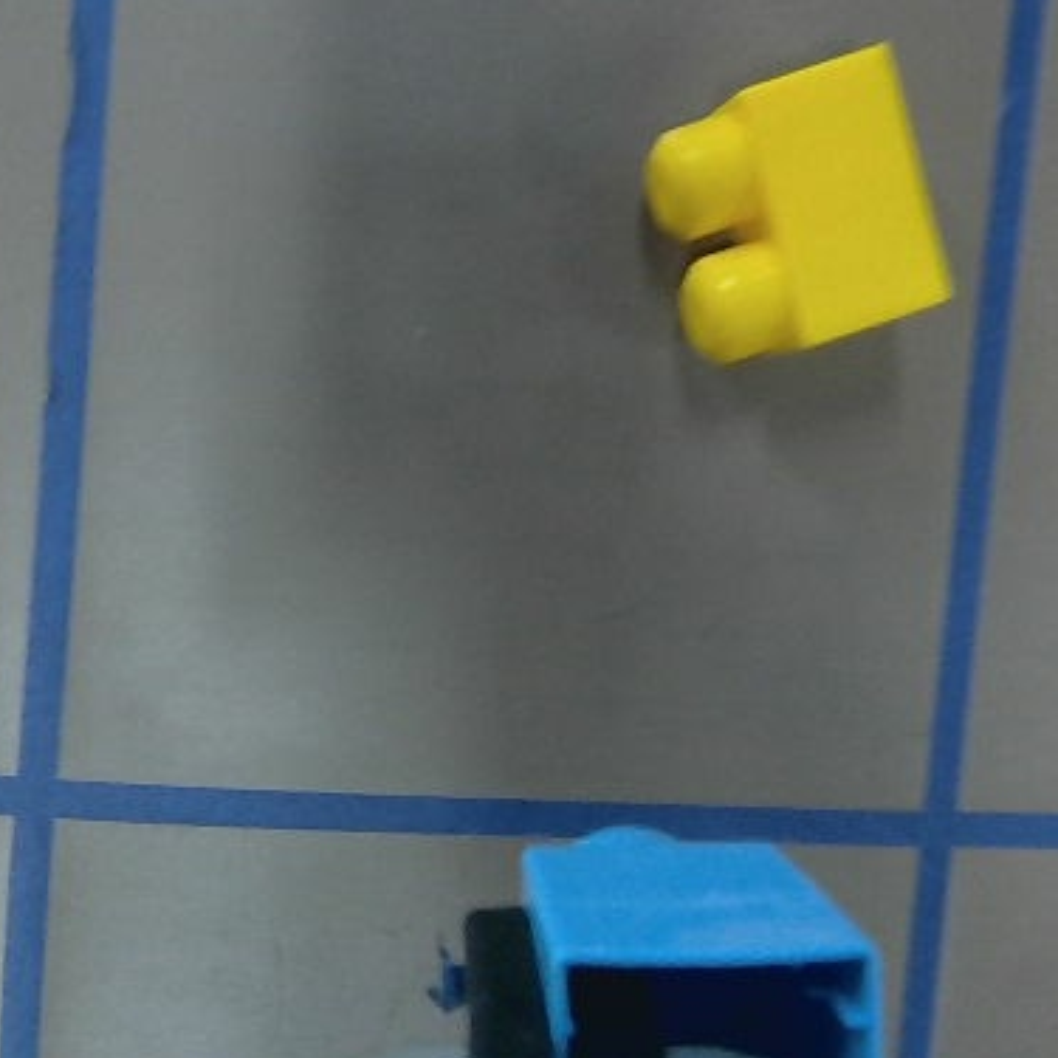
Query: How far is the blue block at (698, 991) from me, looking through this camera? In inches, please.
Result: Maybe 5.3 in.
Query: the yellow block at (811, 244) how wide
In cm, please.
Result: I'd say 6.0 cm.
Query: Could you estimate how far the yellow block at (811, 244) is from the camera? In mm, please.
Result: Looks like 310 mm.
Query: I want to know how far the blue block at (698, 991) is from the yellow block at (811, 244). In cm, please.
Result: Best guess: 21.7 cm.
